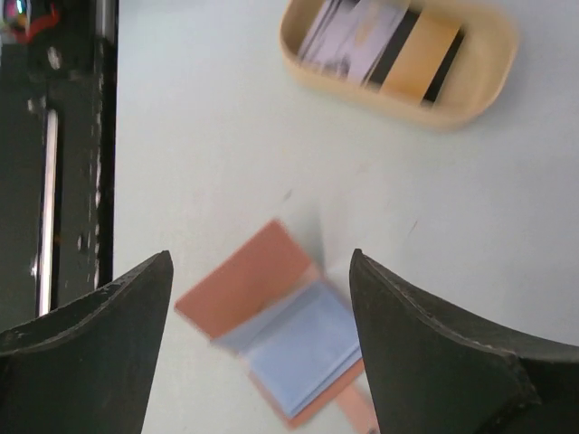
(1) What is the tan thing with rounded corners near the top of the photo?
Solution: It looks like a shallow tray or box with a few things inside.
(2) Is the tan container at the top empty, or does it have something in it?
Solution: It has some items in it.
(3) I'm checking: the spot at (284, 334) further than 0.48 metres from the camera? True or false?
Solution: False
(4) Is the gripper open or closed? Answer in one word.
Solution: Open
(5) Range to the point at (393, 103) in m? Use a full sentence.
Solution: By my estimate, the point at (393, 103) is 0.328 metres from the camera.
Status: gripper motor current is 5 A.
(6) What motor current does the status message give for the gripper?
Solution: The gripper motor current is 5 A.
